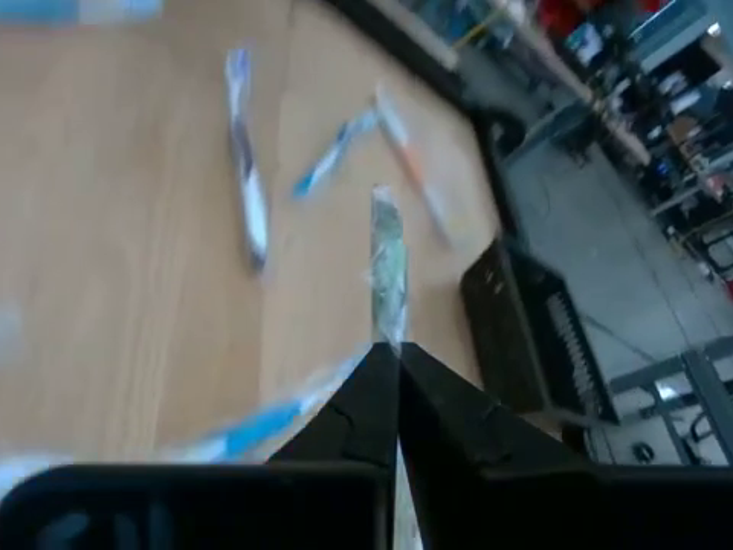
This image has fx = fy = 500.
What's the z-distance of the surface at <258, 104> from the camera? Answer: 368 mm
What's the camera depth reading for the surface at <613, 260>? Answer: 4129 mm
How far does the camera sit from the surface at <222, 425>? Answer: 223 mm
